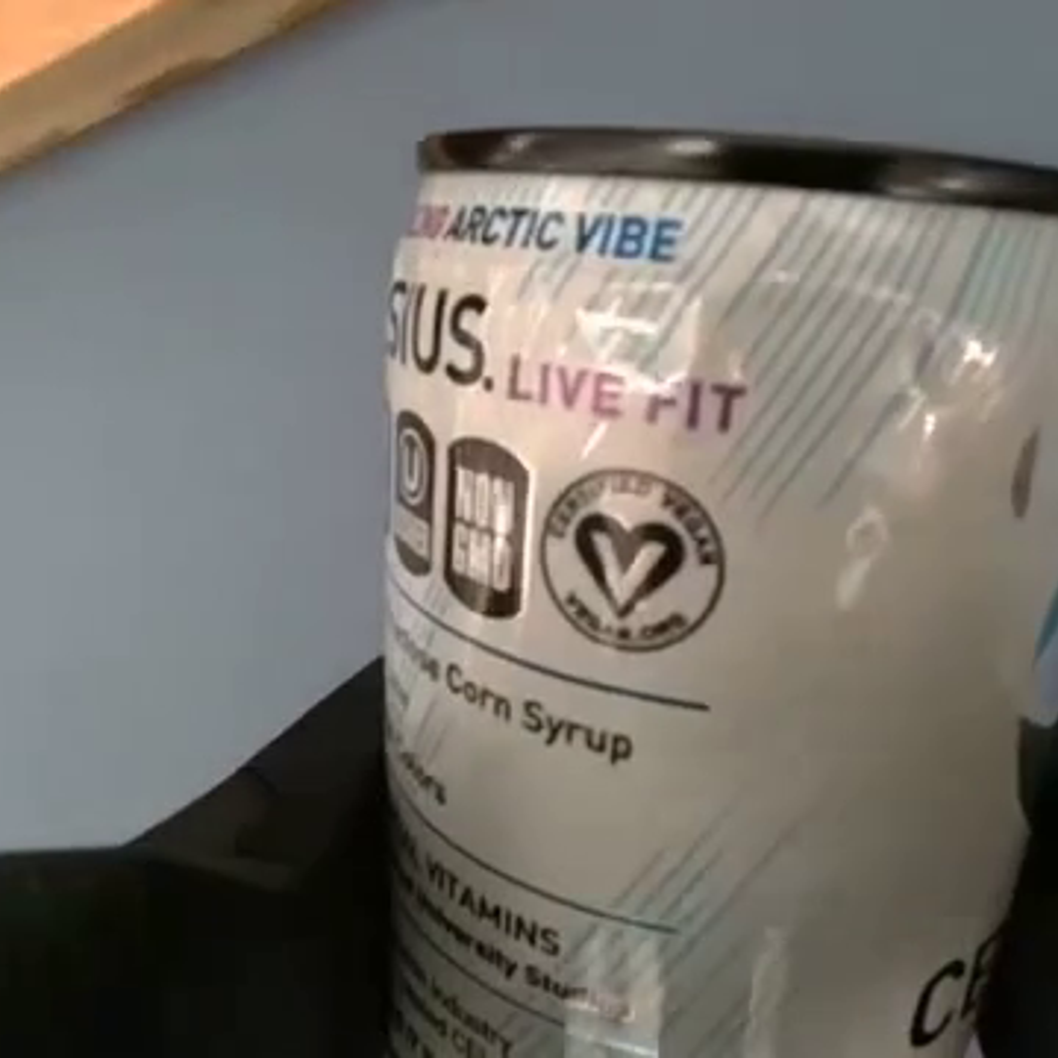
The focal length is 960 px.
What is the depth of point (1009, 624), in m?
0.062
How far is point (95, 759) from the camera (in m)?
0.150
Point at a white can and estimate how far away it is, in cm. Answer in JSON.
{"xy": [771, 351], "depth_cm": 5.5}
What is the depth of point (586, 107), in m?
0.108
